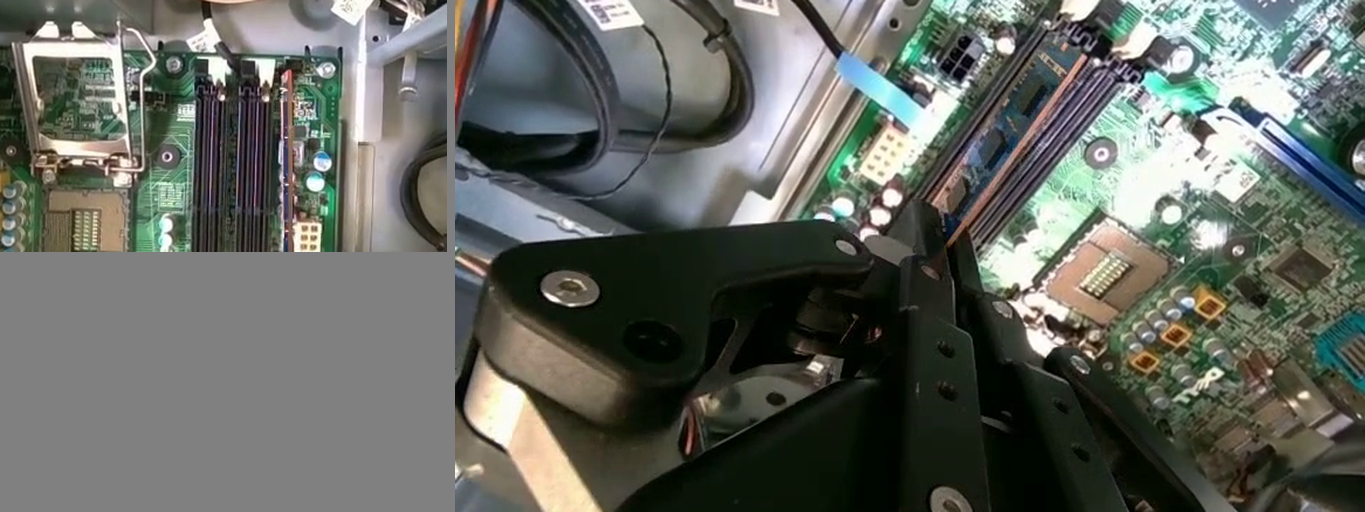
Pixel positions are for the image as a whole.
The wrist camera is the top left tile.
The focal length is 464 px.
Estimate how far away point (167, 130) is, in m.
0.220
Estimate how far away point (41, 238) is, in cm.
21.7
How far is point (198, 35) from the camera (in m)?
0.227
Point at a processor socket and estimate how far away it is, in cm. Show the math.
Position in the image: (88, 232)
Endpoints: (43, 231), (127, 234)
Apparent size = √((127 − 43)² + (234 − 231)²) = 84 px
Real size ≈ 3.9 cm
Depth = focal length × real size / apparent size = 464 × 3.9 / 84 = 21.5 cm
